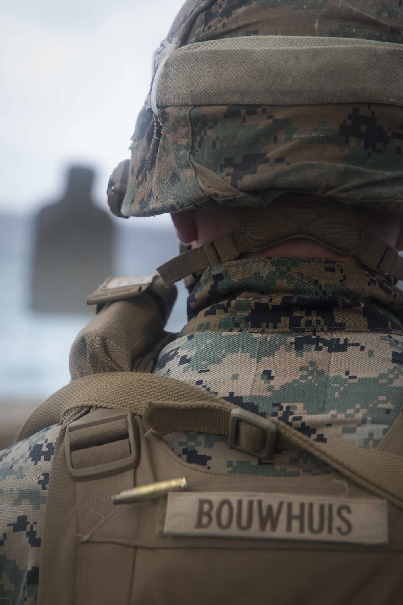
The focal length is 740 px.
1. How broad is the plastic strap buckle at column 102, row 440 in mm? Roughly is fine. Digits only.
51
2. Need the name tape's length. (Unit: mm) Roughly is fine. Digits only.
129
3. Not the pixel distance, the real one: how far is the plastic strap buckle at column 102, row 440 from the name tape at column 276, row 517 in mm? Roughly is fine. Digits only.
123
4. What depth does the camera see the plastic strap buckle at column 102, row 440 at in mm? Roughly is fine. Digits only.
479
